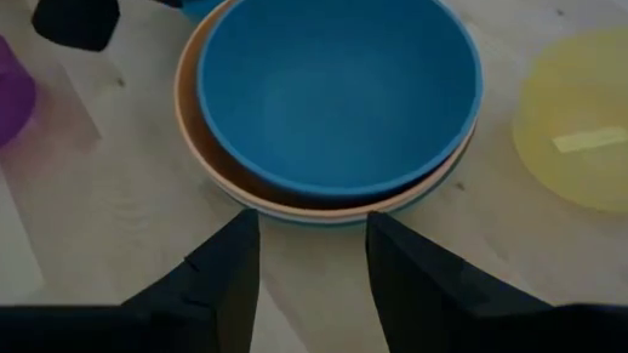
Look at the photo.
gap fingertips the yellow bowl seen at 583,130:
26.2cm
